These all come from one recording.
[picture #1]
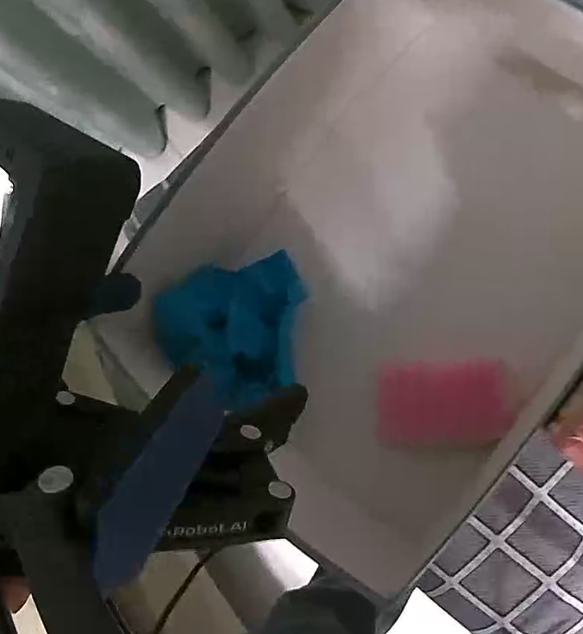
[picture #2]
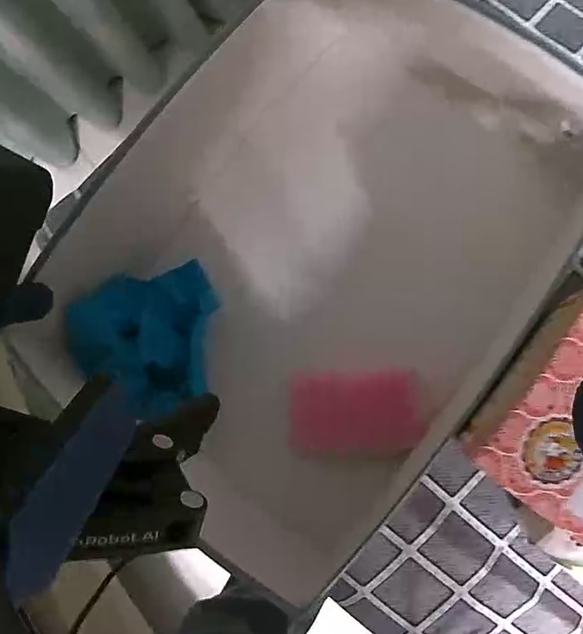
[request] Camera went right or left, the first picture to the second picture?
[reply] right
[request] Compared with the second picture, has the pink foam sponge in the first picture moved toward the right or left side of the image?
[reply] right
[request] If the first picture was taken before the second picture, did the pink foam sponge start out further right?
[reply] yes
